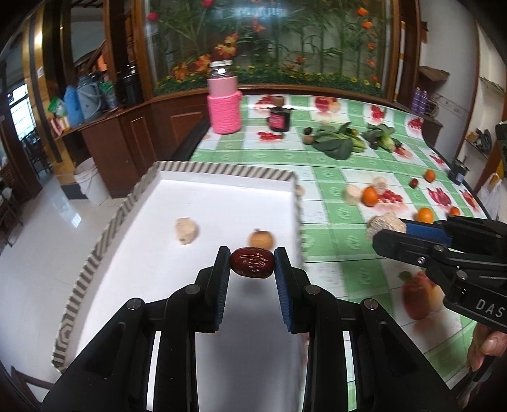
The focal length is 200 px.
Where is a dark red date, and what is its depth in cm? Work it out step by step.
Location: (250, 262)
Edge pixels: (251, 277), (253, 247)
Size in the image = √((253 - 251)² + (277 - 247)²) = 30 px
True size ≈ 1.8 cm
Distance from the camera = focal length · true size / size in the image = 200 · 1.8 / 30 = 12.0 cm
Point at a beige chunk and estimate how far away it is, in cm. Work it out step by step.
Location: (187, 229)
Edge pixels: (186, 217), (186, 244)
Size in the image = 244 - 217 = 27 px
True size ≈ 3.1 cm
Distance from the camera = focal length · true size / size in the image = 200 · 3.1 / 27 = 23.0 cm
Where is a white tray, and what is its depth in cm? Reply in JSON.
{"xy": [249, 365], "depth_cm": 13.0}
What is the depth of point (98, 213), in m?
1.323
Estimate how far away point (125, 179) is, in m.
1.322
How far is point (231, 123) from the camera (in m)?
0.450
